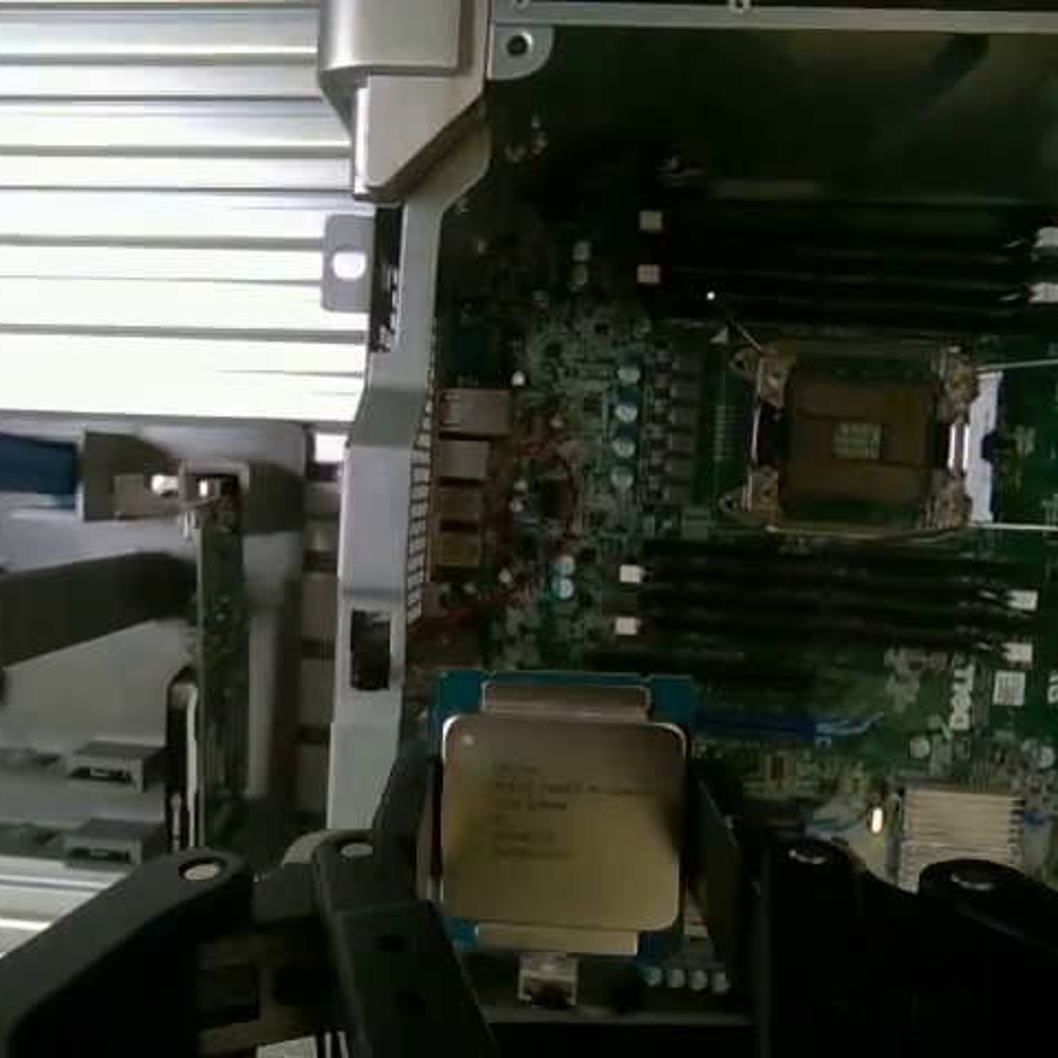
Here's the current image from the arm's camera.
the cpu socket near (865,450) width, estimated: 0.09 m
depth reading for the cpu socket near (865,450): 0.34 m
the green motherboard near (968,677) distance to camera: 0.35 m
